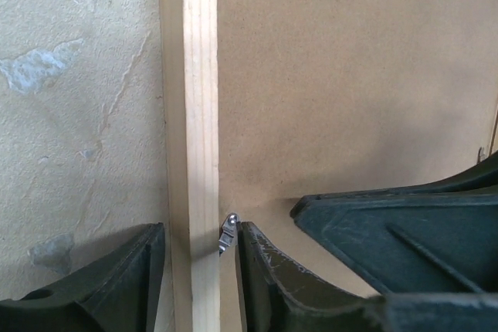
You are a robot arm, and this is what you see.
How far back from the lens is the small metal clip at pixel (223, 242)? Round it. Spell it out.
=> Six inches.
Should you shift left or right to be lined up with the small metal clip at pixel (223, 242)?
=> Right.
